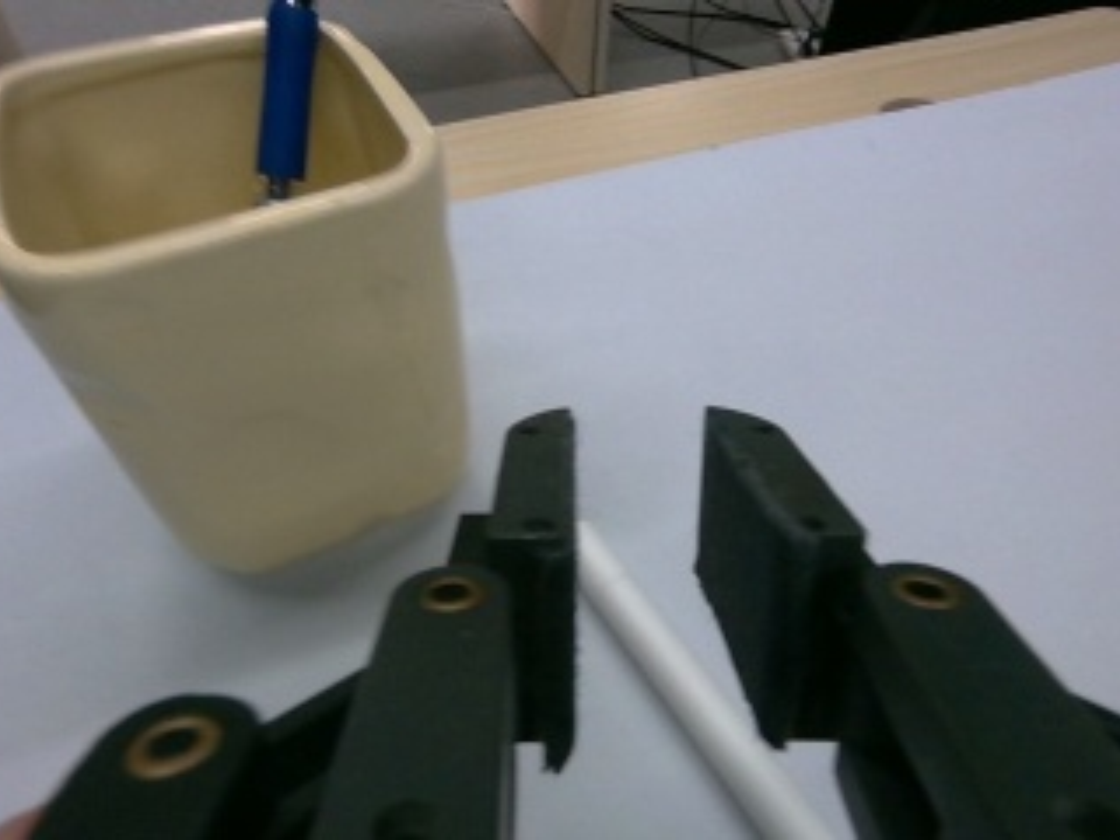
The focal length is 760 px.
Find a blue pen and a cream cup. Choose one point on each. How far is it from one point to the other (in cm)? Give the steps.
Blue pen: at (285, 92), depth ≈ 17.0 cm
Cream cup: at (211, 299), depth ≈ 13.8 cm
Difference in the image plane ≈ 5.2 cm
Depth difference = 17.0 − 13.8 = 3.2 cm
Straight-line distance = √(difference in the image plane² + depth difference²) = √(5.2² + 3.2²) = 6.1 cm
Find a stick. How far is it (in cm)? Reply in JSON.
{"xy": [673, 673], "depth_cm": 19.3}
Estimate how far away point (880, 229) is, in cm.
32.7
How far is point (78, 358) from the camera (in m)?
0.14
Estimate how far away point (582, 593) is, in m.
0.21
